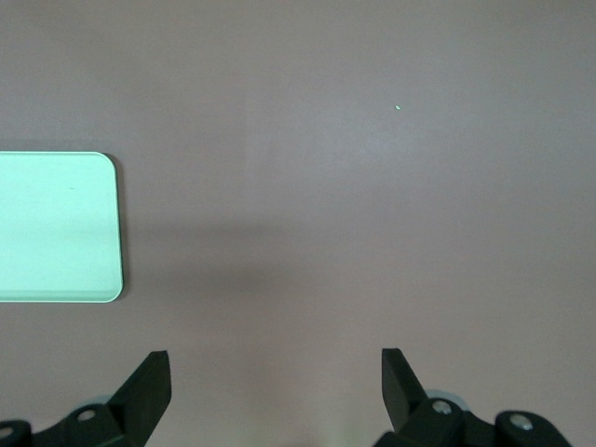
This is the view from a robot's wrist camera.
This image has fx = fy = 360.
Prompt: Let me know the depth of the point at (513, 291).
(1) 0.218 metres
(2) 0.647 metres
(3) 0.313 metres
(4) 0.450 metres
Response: (2) 0.647 metres

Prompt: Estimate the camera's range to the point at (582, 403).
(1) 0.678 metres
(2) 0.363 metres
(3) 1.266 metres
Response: (1) 0.678 metres

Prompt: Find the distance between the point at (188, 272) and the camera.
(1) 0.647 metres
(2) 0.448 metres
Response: (1) 0.647 metres

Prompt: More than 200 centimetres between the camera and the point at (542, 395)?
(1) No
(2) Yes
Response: (1) No

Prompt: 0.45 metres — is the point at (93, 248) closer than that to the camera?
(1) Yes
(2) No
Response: (2) No

